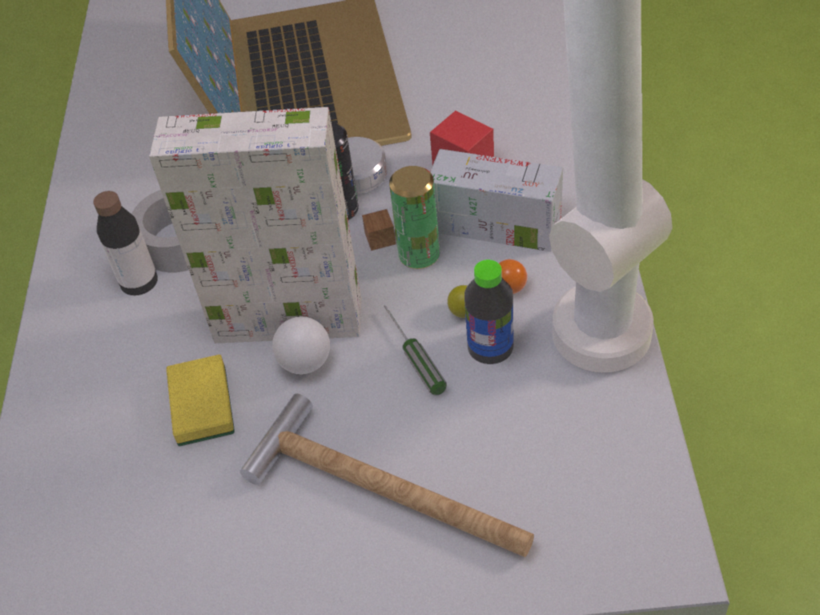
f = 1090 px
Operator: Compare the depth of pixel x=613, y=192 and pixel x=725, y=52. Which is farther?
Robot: pixel x=725, y=52
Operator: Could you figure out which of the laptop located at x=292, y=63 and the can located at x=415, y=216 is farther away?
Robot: laptop
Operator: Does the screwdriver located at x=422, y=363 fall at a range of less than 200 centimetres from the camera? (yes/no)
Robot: Yes.
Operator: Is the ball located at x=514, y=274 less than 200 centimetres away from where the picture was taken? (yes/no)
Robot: Yes.
